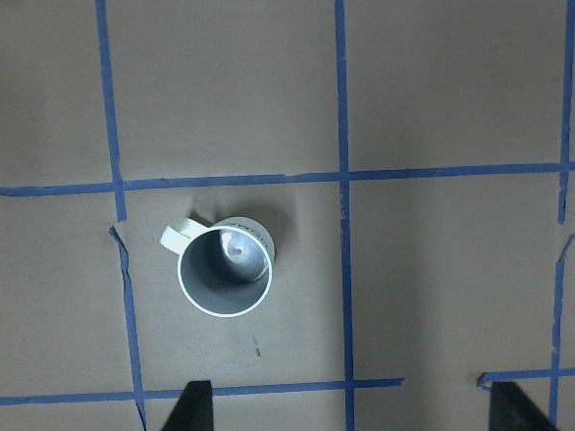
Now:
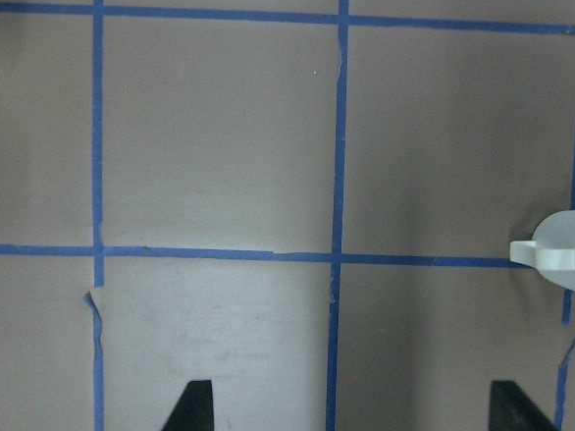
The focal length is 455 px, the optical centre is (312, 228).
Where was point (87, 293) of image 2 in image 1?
[112, 227]
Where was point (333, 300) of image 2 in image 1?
[343, 217]
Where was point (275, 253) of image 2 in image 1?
[286, 176]
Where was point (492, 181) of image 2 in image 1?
[486, 91]
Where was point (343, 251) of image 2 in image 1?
[350, 169]
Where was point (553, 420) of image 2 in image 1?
[554, 313]
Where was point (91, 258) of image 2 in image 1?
[112, 194]
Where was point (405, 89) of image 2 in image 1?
[399, 7]
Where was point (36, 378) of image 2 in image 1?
[71, 311]
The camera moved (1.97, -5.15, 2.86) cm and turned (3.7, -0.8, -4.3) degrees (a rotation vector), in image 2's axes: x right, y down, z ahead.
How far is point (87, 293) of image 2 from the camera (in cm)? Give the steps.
In image 1: (112, 227)
Lens distortion: small
Without the rotation = (112, 227) rotated by (-3.7, 0.8, 4.3) degrees = (119, 242)
Parallax in y = 242 - 293 = -51 px
Pixels from centre = 242 - 228 = 14 px
Depth = (focal length * move down - pixels from centre * move ahead) / parallax = (455 * (-5.15) - 14 * 2.86) / (-51) = (-2343.25 - 40.04) / (-51) = -2383.29 / (-51) = 46.7 cm
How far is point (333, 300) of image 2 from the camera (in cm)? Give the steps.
In image 1: (343, 217)
Lens distortion: small
Without the rotation = (343, 217) rotated by (-3.7, 0.8, 4.3) degrees = (349, 249)
Parallax in y = 249 - 300 = -51 px
Pixels from centre = 249 - 228 = 21 px
Depth = (focal length * move down - pixels from centre * move ahead) / parallax = (455 * (-5.15) - 21 * 2.86) / (-51) = (-2343.25 - 60.06) / (-51) = -2403.31 / (-51) = 47.1 cm
